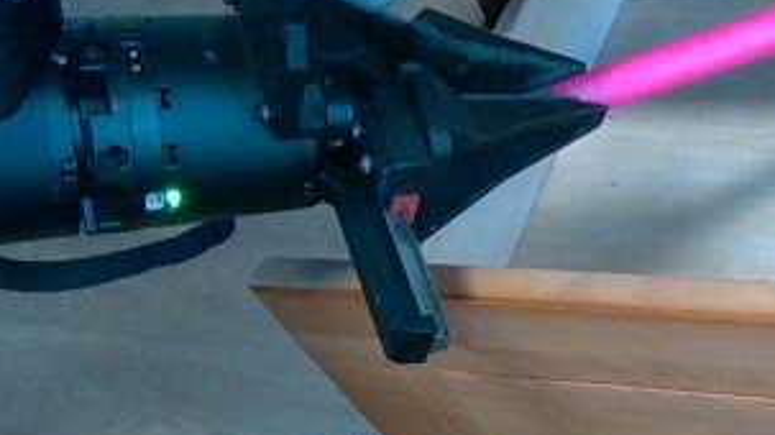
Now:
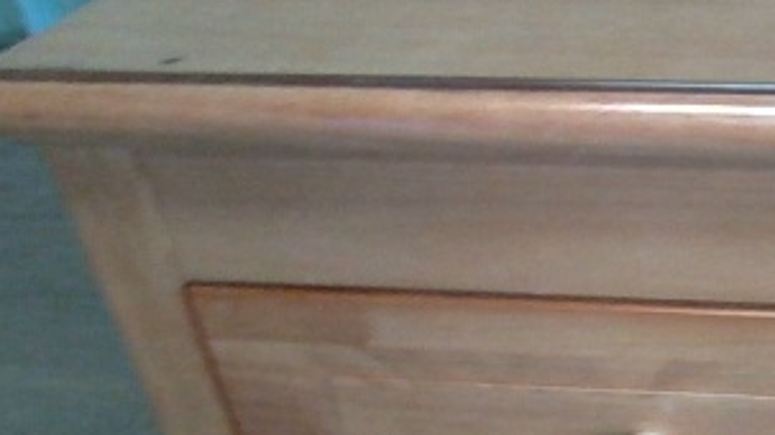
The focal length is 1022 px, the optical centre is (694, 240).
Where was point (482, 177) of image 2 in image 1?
out of view
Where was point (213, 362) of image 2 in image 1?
hidden
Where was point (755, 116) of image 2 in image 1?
out of view
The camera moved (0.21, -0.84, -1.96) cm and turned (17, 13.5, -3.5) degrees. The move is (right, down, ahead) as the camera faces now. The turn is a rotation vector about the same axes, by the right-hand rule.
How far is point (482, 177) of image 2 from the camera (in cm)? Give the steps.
Match in image 1: out of view, so can't triangulate
Estimated depth ≈ 36.8 cm
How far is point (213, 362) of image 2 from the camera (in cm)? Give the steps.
Match in image 1: hidden, so can't triangulate
Estimated depth ≈ 43.4 cm
